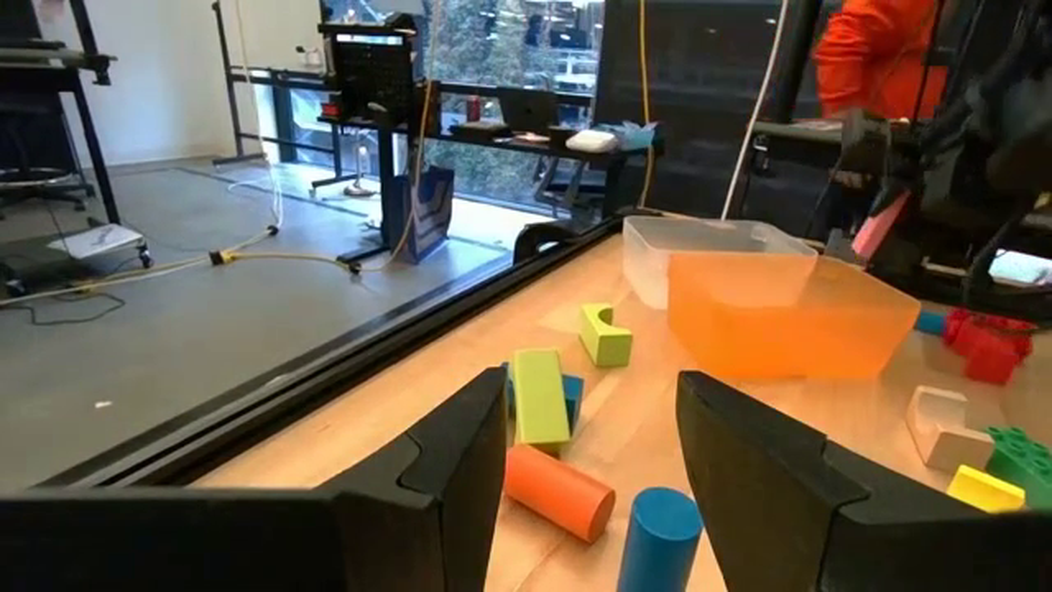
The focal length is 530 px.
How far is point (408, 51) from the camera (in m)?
2.155
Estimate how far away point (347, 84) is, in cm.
235.4
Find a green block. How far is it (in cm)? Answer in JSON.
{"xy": [1021, 461], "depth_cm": 33.3}
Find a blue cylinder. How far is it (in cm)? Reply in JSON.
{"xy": [663, 540], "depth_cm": 21.0}
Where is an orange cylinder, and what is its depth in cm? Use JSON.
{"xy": [546, 484], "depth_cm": 28.2}
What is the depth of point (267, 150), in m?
4.380
